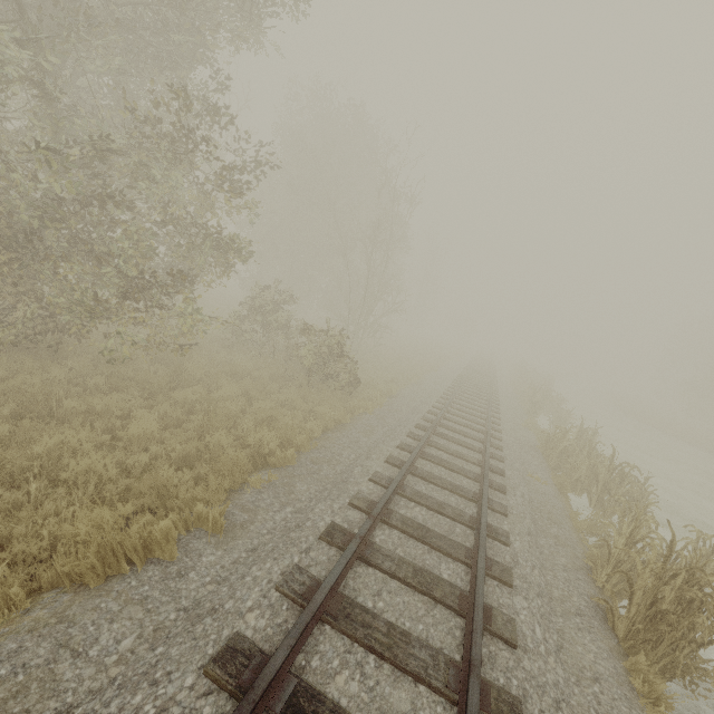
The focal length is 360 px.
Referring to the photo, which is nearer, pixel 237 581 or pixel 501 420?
pixel 237 581

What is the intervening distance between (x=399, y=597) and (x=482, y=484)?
159 inches

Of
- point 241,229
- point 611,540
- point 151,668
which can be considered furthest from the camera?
point 241,229

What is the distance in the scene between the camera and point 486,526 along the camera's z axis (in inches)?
225

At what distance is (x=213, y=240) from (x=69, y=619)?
27.4 feet

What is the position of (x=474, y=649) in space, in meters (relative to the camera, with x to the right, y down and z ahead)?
(1.14, 2.83, 3.45)

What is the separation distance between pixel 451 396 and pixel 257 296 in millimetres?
8770

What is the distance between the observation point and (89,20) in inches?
295

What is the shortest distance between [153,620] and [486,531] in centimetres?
480

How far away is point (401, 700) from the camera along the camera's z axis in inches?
120

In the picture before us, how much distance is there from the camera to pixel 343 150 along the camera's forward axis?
1062 inches

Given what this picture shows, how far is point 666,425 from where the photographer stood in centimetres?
3147

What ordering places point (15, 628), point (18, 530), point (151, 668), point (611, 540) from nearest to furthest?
point (151, 668), point (15, 628), point (18, 530), point (611, 540)

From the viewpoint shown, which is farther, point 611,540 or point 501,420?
point 501,420

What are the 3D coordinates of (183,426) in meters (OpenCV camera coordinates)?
(-3.67, 1.48, 7.56)

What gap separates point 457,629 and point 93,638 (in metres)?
3.48

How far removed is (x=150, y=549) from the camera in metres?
3.92

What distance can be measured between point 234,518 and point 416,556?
8.28ft

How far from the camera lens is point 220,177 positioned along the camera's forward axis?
806 cm

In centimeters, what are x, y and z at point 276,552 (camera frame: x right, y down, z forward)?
(-97, 234, 427)

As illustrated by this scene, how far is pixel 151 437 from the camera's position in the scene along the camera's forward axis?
655 cm

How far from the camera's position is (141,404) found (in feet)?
25.8
